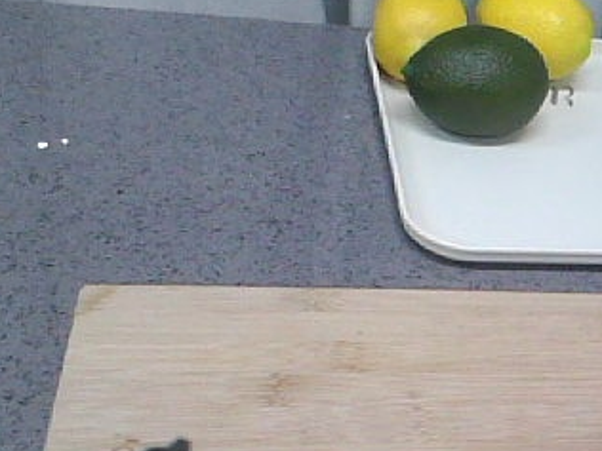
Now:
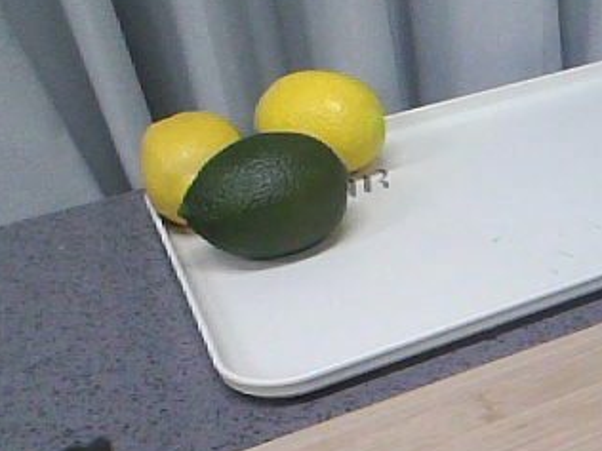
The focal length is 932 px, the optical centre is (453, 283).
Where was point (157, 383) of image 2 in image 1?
[347, 207]
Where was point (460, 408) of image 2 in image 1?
[589, 321]
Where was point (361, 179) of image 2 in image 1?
[550, 90]
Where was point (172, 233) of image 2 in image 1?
[383, 80]
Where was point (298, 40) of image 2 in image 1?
out of view
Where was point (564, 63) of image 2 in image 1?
out of view
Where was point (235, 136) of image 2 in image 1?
[466, 18]
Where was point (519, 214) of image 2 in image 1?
out of view
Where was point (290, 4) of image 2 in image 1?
out of view
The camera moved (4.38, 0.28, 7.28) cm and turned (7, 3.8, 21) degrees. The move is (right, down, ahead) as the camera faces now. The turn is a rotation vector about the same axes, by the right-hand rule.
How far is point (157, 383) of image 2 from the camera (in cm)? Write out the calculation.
In image 1: (347, 207)
Lens distortion: small
With the camera's turn undone = (347, 207) rotated by (-7, -3.8, -21) degrees = (285, 373)
Parallax in x = 285 - 157 = 128 px
Pixels from centre = 285 - 453 = -168 px
Depth = (focal length · move right - pixels from centre · move ahead) / parallax = (932 · 4.38 - (-168) · 7.28) / 128 = (4082.16 - (-1223.04)) / 128 = 5305.2 / 128 = 41.4 cm
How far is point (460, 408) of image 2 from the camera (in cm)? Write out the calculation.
In image 1: (589, 321)
Lens distortion: small
With the camera's turn undone = (589, 321) rotated by (-7, -3.8, -21) degrees = (554, 392)
Parallax in x = 554 - 460 = 94 px
Pixels from centre = 554 - 453 = 101 px
Depth = (focal length · move right - pixels from centre · move ahead) / parallax = (932 · 4.38 - 101 · 7.28) / 94 = (4082.16 - 735.28) / 94 = 3346.88 / 94 = 35.6 cm
